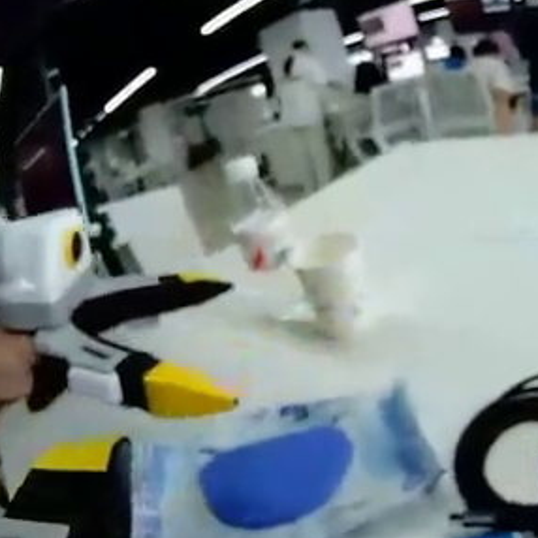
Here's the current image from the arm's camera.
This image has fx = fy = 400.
### Give your best guess for how wide the paper cup at (332,269) is. In centimeters, please. No need to be exact. Write numbers in words.
five centimetres

### How far off is the blue tissue pack at (281,476) from whoever took this picture, in centimeters? No need to be exact. Write numbers in words.
twenty-three centimetres

### How long is the paper cup at (332,269) in reality, in centimeters? No need to be exact. Write numbers in words.
nine centimetres

